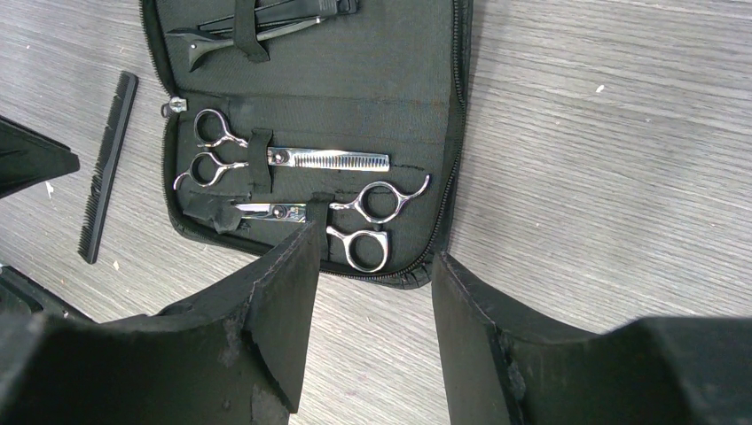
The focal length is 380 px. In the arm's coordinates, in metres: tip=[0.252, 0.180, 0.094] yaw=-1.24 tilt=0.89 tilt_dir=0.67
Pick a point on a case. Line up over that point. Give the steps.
Case: pixel (351, 84)
Going straight down, the gripper lands at: (422, 236)
Error right in the picture ≈ -0.042 m
Error up in the picture ≈ 0.088 m
Picture right, in the arm's axes = (cos(yaw), sin(yaw)) = (cos(-1.24), sin(-1.24)) = (0.325, -0.946)
Picture up, in the arm's axes = (-sin(yaw), cos(yaw)) = (0.946, 0.325)
Move = error right * picture right + error up * picture up = -0.042 * (0.325, -0.946) + 0.088 * (0.946, 0.325) = (0.070, 0.068) m
Target = tip + move = (0.252, 0.180) + (0.070, 0.068) = (0.322, 0.248) m
Distance to move = sqrt(0.070^2 + 0.068^2) = 0.098 m
Lined up already (within 0.02 m)? 0.098 >= 0.02, so no
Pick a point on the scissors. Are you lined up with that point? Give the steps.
Scissors: pixel (259, 212)
Going straight down, the gripper lands at: (422, 236)
Error right in the picture ≈ -0.111 m
Error up in the picture ≈ 0.012 m
Picture right, in the arm's axes = (cos(yaw), sin(yaw)) = (cos(-1.24), sin(-1.24)) = (0.325, -0.946)
Picture up, in the arm's axes = (-sin(yaw), cos(yaw)) = (0.946, 0.325)
Move = error right * picture right + error up * picture up = -0.111 * (0.325, -0.946) + 0.012 * (0.946, 0.325) = (-0.025, 0.109) m
Target = tip + move = (0.252, 0.180) + (-0.025, 0.109) = (0.227, 0.289) m
Distance to move = sqrt((-0.025)^2 + 0.109^2) = 0.112 m
Lined up (within 0.02 m)? 0.112 >= 0.02, so no
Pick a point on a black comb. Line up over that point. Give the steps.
Black comb: pixel (103, 179)
Going straight down, the gripper lands at: (422, 236)
Error right in the picture ≈ -0.279 m
Error up in the picture ≈ 0.035 m
Picture right, in the arm's axes = (cos(yaw), sin(yaw)) = (cos(-1.24), sin(-1.24)) = (0.325, -0.946)
Picture up, in the arm's axes = (-sin(yaw), cos(yaw)) = (0.946, 0.325)
Move = error right * picture right + error up * picture up = -0.279 * (0.325, -0.946) + 0.035 * (0.946, 0.325) = (-0.058, 0.275) m
Target = tip + move = (0.252, 0.180) + (-0.058, 0.275) = (0.194, 0.455) m
Distance to move = sqrt((-0.058)^2 + 0.275^2) = 0.281 m
Lined up already (within 0.02 m)? 0.281 >= 0.02, so no
